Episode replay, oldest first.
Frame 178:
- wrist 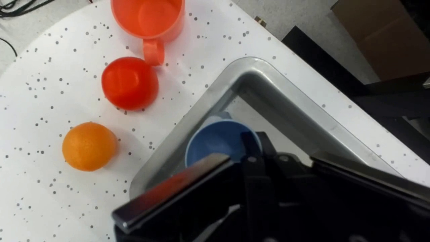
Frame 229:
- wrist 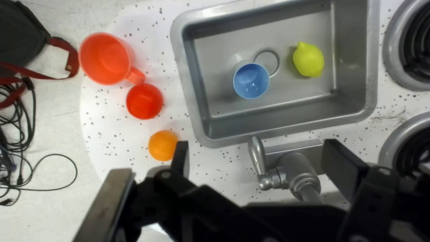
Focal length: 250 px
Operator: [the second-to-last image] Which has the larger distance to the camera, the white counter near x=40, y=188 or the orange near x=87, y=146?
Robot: When the white counter near x=40, y=188 and the orange near x=87, y=146 are compared by camera distance, the farther is the white counter.
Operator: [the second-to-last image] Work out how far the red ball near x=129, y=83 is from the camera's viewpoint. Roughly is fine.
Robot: Seen from the camera, the red ball near x=129, y=83 lies at a depth of 20 cm.
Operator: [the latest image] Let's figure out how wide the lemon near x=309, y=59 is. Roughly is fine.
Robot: The estimated width of the lemon near x=309, y=59 is 4 cm.
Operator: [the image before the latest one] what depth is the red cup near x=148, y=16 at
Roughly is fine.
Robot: Seen from the camera, the red cup near x=148, y=16 lies at a depth of 22 cm.
